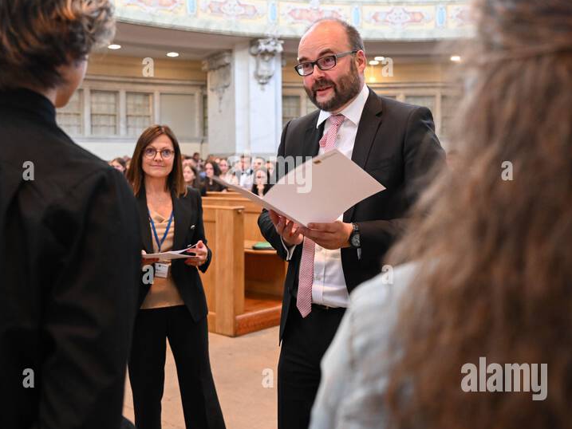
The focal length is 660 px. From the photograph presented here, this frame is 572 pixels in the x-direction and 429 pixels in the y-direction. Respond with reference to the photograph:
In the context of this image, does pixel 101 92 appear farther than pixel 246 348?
Yes

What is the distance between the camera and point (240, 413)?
456 centimetres

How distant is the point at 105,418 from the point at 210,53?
761 inches

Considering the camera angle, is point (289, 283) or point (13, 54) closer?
point (13, 54)

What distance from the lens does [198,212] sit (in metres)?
3.96

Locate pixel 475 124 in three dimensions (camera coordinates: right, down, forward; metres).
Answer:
(0.22, -0.10, 0.77)

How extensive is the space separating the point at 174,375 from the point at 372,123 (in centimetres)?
344

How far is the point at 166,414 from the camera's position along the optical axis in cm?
461

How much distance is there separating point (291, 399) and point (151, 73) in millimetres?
19090

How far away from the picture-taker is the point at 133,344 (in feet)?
11.7

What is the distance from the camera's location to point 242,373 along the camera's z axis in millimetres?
5477

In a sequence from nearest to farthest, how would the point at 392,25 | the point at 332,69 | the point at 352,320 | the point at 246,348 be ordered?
the point at 352,320 → the point at 332,69 → the point at 246,348 → the point at 392,25

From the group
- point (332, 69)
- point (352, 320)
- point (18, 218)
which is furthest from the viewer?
point (332, 69)

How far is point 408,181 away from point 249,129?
16206mm

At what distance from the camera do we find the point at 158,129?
12.8ft

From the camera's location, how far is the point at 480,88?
773mm

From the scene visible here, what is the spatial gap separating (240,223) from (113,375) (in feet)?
18.3

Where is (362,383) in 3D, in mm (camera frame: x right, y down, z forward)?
(93, 205, 806)

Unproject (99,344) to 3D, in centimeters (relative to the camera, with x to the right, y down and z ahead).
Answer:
(-34, 23, 118)

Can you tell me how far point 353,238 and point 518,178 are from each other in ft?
5.79

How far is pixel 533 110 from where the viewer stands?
72 centimetres

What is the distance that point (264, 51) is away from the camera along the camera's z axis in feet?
59.9
